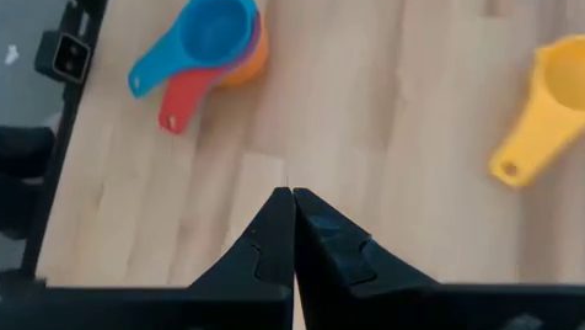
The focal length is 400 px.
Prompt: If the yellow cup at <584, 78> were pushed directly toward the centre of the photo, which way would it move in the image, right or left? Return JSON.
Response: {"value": "left"}

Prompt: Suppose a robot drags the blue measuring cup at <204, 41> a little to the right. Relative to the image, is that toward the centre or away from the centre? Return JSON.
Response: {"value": "toward the centre"}

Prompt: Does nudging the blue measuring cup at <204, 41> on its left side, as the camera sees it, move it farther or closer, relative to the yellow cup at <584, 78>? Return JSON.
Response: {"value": "closer"}

